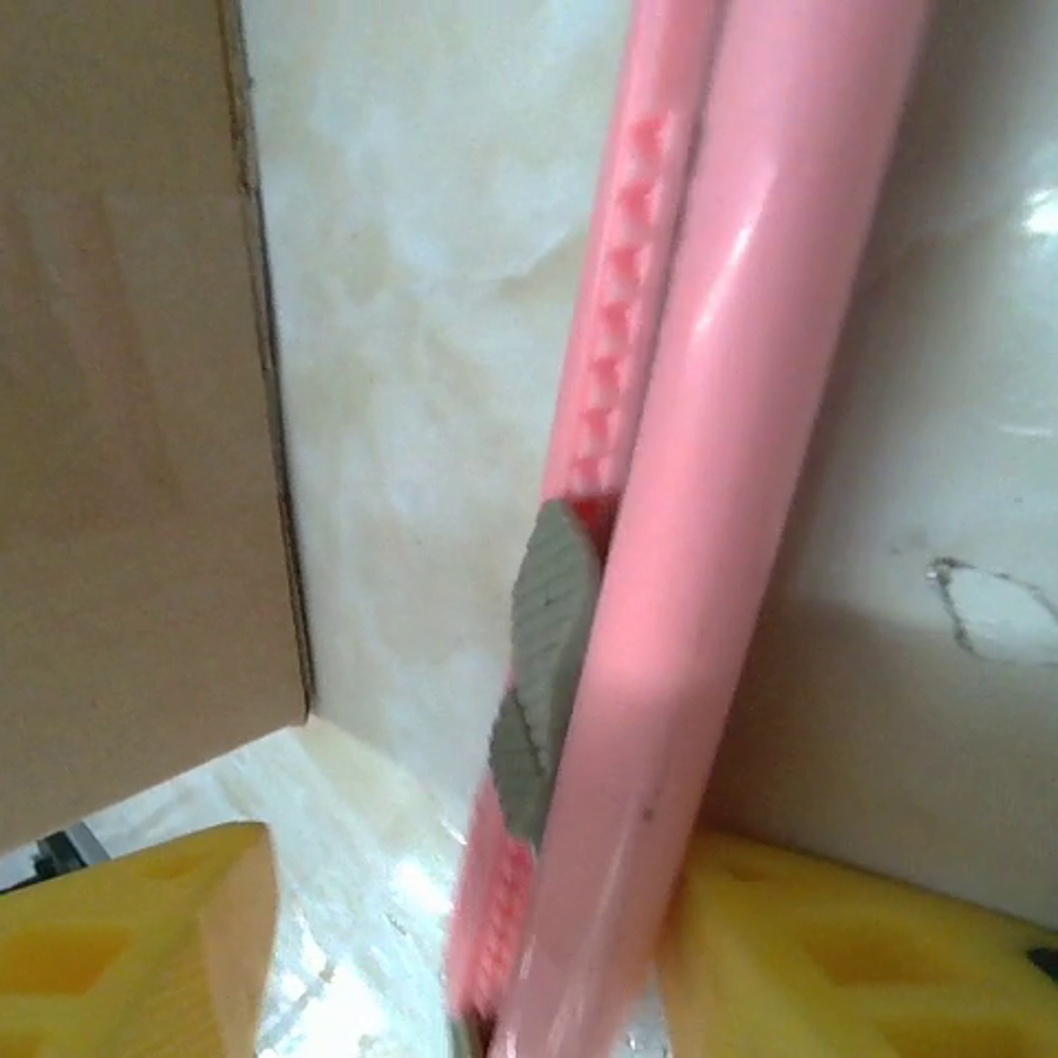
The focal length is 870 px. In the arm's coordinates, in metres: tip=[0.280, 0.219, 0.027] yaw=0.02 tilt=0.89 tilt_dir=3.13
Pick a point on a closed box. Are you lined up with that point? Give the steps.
Closed box: pixel (5, 439)
Where the gripper would land if lowered straight down: (595, 789)
Offset right in the image ~ -0.062 m
Offset up in the image ~ 0.038 m
Image right, in the arm's axes = (cos(yaw), sin(yaw)) = (cos(0.02), sin(0.02)) = (1.000, 0.020)
Image up, in the arm's axes = (-sin(yaw), cos(yaw)) = (-0.020, 1.000)
Move = offset right * image right + offset up * image up = -0.062 * (1.000, 0.020) + 0.038 * (-0.020, 1.000) = (-0.063, 0.037) m
New position = tip + move = (0.280, 0.219) + (-0.063, 0.037) = (0.217, 0.256) m
Length of the move = sqrt((-0.063)**2 + 0.037**2) = 0.073 m
Lined up (within 0.02 m)? 0.073 >= 0.02, so no
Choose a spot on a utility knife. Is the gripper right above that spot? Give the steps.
Utility knife: pixel (688, 508)
Where the gripper would land if lowered straight down: (595, 789)
Offset right in the image ~ 0.022 m
Offset up in the image ~ 0.049 m
Image right, in the arm's axes = (cos(yaw), sin(yaw)) = (cos(0.02), sin(0.02)) = (1.000, 0.020)
Image up, in the arm's axes = (-sin(yaw), cos(yaw)) = (-0.020, 1.000)
Move = offset right * image right + offset up * image up = 0.022 * (1.000, 0.020) + 0.049 * (-0.020, 1.000) = (0.021, 0.049) m
New position = tip + move = (0.280, 0.219) + (0.021, 0.049) = (0.301, 0.268) m
Length of the move = sqrt(0.021**2 + 0.049**2) = 0.053 m
Lined up (within 0.02 m)? 0.053 >= 0.02, so no
